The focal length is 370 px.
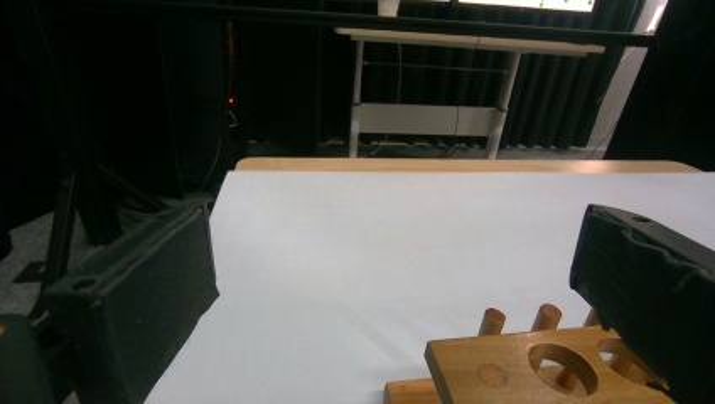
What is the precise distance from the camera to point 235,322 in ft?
0.803

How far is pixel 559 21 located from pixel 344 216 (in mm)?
2209

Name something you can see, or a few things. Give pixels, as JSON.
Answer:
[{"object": "wooden rack", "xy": [542, 372]}]

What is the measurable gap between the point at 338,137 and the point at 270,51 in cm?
69.3

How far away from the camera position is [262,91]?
1922mm

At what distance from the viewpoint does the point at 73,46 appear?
1.078m

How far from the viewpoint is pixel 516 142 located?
2453mm

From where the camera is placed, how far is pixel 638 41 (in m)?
1.239

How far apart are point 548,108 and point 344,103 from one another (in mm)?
1340

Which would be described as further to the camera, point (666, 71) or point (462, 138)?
point (462, 138)

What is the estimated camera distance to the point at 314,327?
0.247 metres

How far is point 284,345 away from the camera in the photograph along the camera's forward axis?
0.760ft

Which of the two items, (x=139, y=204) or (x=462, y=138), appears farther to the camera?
(x=462, y=138)

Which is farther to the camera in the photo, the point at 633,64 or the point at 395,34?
the point at 633,64

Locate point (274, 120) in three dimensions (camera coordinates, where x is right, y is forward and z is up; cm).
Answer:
(-43.4, 192.8, 43.3)

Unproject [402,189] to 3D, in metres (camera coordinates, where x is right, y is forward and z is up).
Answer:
(0.056, 0.449, 0.016)

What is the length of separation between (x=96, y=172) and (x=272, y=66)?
36.95 inches

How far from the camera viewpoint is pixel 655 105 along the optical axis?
1.329 meters
